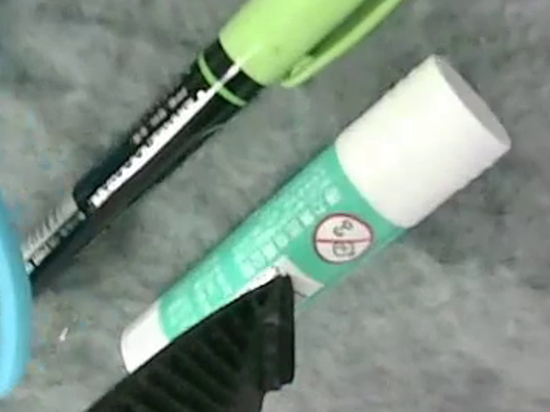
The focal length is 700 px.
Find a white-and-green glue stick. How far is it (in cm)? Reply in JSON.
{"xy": [428, 137], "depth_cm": 11.0}
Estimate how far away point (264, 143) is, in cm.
13.0
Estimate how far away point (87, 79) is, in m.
0.126
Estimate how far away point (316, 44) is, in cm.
11.4
